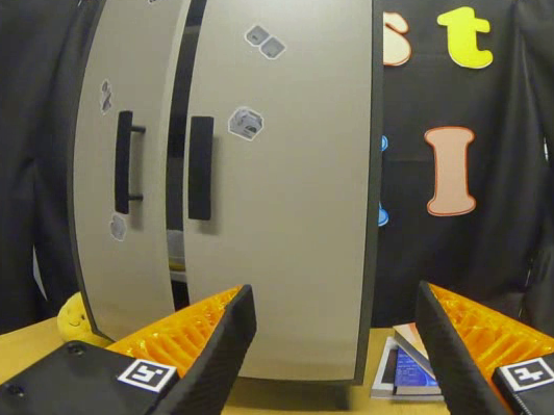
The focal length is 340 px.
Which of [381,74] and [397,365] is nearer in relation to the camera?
[381,74]

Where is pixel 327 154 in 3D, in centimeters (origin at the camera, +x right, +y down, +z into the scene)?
(6.3, -7.5, 40.9)

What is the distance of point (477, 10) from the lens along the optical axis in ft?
2.62

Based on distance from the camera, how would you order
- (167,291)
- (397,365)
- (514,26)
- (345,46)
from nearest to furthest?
(345,46), (167,291), (397,365), (514,26)

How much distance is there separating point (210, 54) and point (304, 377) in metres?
0.56

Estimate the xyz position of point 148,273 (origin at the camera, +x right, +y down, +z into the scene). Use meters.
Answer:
(-0.199, 0.120, 0.479)

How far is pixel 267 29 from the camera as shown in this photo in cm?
38.1

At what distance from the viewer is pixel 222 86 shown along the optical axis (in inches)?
15.62

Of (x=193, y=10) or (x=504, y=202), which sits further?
(x=504, y=202)

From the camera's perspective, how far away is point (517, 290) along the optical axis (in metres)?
0.85

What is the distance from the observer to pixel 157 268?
47.1 cm

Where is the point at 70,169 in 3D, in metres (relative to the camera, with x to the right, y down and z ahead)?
(-0.368, -0.055, 0.503)

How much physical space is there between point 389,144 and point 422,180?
0.16 m

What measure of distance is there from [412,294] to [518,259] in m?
0.36

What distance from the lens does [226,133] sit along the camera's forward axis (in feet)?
1.34

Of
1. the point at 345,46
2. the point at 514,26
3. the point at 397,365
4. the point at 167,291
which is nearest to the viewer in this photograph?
the point at 345,46

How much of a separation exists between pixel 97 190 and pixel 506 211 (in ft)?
3.46

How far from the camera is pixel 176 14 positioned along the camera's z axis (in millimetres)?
410

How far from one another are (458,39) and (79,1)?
1.73 meters

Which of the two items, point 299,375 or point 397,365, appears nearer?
point 299,375

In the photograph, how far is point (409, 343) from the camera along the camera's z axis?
0.62 metres

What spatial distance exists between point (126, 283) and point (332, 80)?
18.59 inches

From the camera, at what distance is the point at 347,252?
434mm
